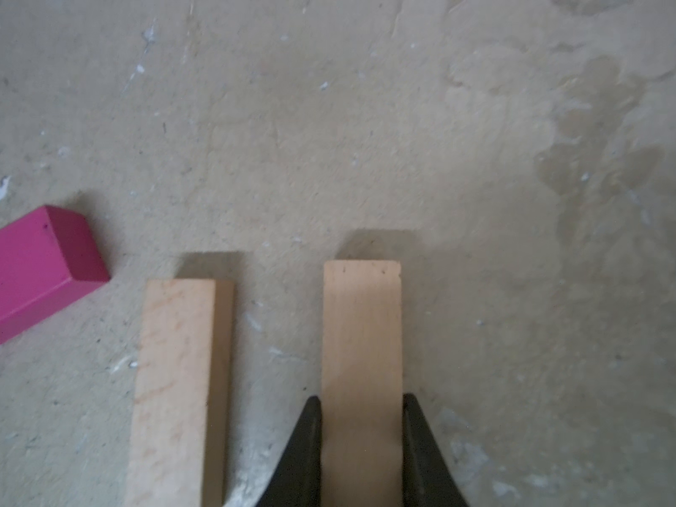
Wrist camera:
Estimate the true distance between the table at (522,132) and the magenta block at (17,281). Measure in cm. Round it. 19
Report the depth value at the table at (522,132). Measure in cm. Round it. 11
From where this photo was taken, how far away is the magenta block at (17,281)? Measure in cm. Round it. 10
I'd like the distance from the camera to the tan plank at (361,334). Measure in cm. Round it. 9
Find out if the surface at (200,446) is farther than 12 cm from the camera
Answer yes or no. no
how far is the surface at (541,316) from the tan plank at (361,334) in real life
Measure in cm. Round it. 7
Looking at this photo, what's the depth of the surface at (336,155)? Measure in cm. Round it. 11
